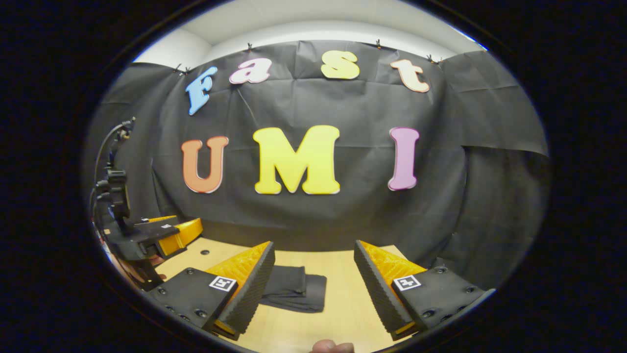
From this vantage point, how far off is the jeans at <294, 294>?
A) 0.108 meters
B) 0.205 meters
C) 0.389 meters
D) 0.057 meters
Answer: C
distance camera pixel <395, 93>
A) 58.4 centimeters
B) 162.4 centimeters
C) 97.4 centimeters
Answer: A
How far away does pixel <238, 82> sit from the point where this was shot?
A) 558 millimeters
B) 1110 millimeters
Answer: A
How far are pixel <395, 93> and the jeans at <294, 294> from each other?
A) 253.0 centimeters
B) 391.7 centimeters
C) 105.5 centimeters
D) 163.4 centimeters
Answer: C
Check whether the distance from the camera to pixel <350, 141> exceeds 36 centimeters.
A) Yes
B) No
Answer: A
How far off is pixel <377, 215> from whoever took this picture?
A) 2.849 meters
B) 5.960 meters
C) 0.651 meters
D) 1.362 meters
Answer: C
